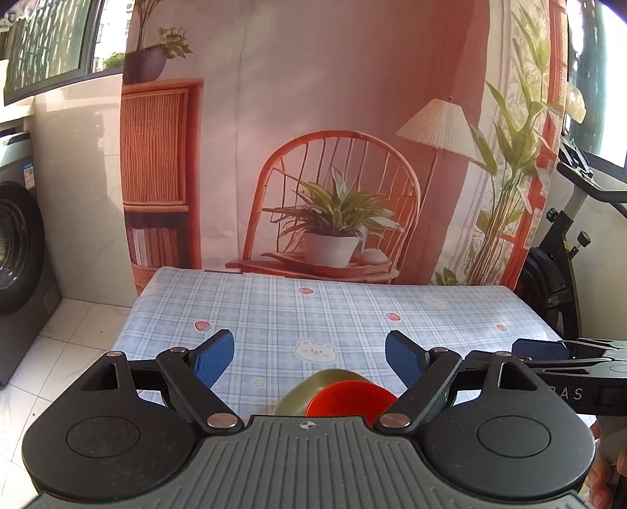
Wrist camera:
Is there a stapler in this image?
No.

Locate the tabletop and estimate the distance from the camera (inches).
(333, 313), 22 in

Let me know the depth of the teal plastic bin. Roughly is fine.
I can't spot any teal plastic bin.

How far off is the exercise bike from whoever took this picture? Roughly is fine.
Looks like 30 in.

